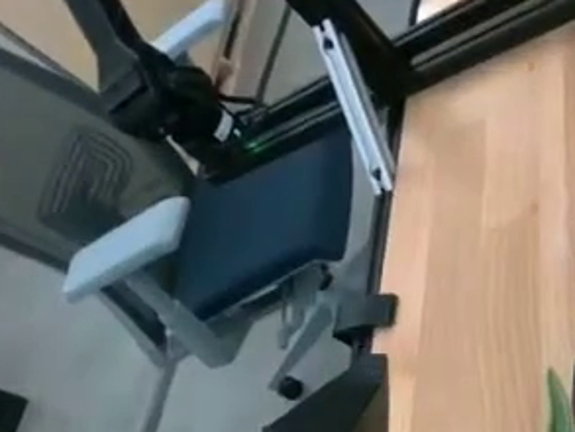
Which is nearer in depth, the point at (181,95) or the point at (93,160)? the point at (181,95)
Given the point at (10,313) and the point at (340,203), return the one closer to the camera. the point at (340,203)
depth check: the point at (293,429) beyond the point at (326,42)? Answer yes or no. no
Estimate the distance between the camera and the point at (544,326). 14.4 inches
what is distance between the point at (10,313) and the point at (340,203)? 120.0 inches
